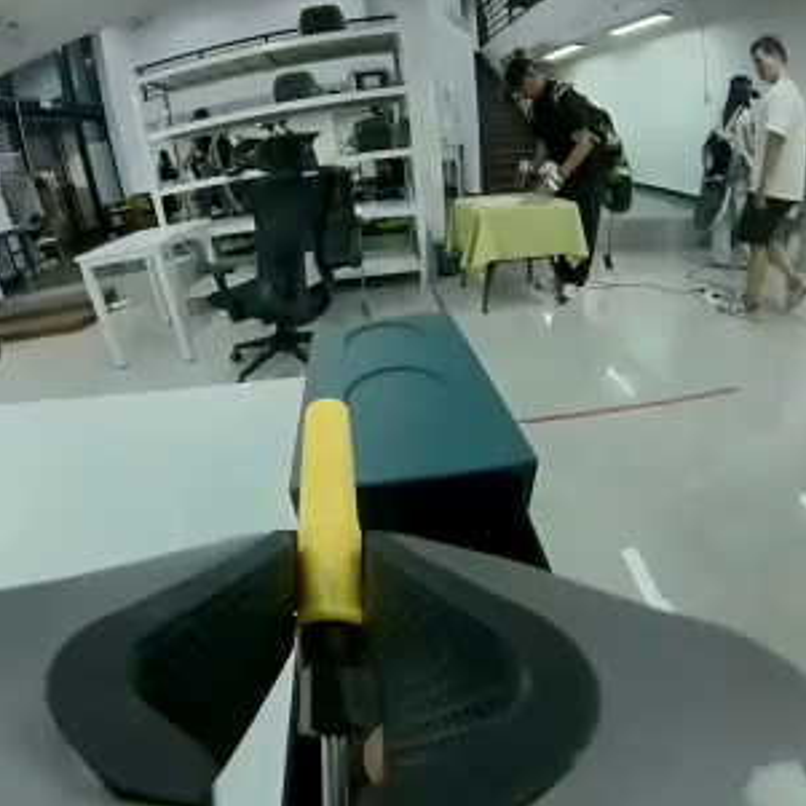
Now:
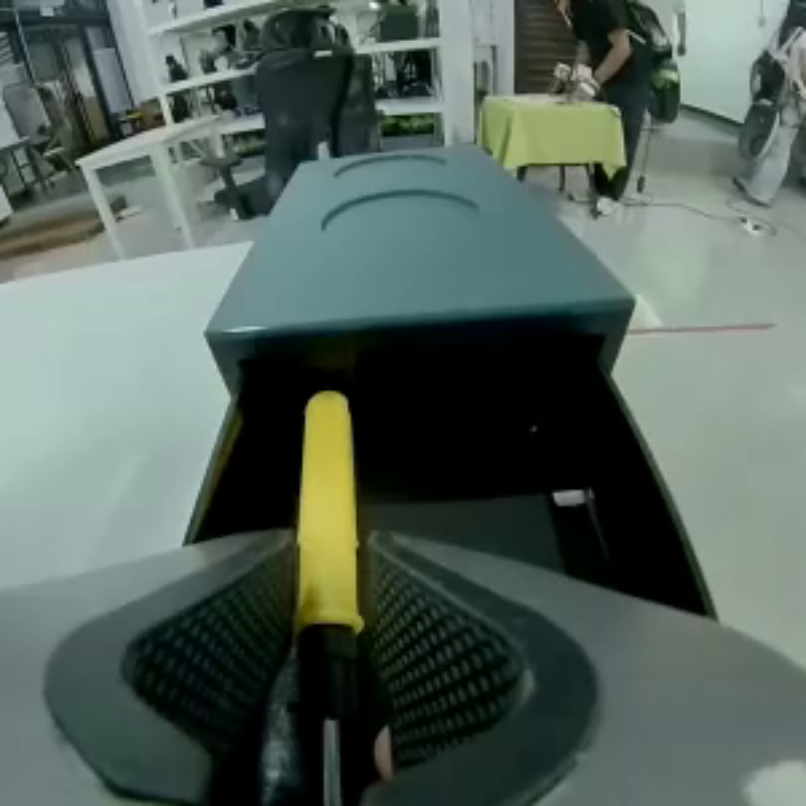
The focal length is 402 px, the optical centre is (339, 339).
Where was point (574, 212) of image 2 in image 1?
[543, 300]
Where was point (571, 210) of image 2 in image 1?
[540, 298]
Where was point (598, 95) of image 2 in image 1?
[560, 190]
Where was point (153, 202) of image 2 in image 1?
[145, 296]
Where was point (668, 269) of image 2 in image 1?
[637, 344]
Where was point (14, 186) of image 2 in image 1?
[6, 271]
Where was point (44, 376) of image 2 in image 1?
[118, 498]
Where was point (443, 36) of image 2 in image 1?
[414, 144]
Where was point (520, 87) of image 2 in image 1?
[486, 180]
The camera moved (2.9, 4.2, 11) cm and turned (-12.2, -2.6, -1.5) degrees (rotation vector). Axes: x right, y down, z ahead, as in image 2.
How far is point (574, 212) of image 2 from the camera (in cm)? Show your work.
Same point in image 1: (543, 300)
Lens distortion: too large to triangulate
Depth by eye ≈ 222.8 cm
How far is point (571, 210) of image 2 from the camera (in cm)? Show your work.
Same point in image 1: (540, 298)
Lens distortion: too large to triangulate
Depth by eye ≈ 226.6 cm
